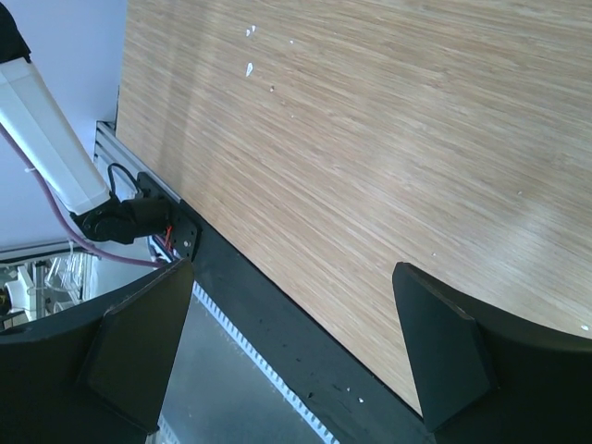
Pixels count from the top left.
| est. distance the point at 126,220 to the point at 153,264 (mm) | 156 |
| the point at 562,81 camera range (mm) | 236 |
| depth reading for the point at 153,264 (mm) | 645 |
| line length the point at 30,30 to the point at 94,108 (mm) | 165 |
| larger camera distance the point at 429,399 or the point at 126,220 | point at 126,220 |
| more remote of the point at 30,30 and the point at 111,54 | point at 111,54 |
